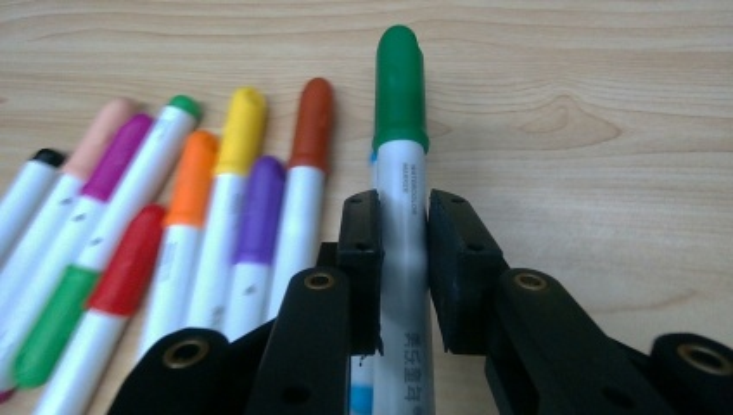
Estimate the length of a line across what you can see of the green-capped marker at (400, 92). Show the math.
Real size ~ 1.6 cm
Endpoints: (376, 92), (424, 92)
Size in the image = 424 - 376 = 48 px
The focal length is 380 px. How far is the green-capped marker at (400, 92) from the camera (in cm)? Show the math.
Distance from the camera = focal length * real size / size in the image = 380 * 1.6 / 48 = 12.7 cm
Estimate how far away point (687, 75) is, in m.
0.15
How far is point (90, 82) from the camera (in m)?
0.21
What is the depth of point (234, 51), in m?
0.20
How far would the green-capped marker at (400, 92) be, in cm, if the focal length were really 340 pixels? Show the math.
Distance from the camera = focal length * real size / size in the image = 340 * 1.6 / 48 = 11.3 cm
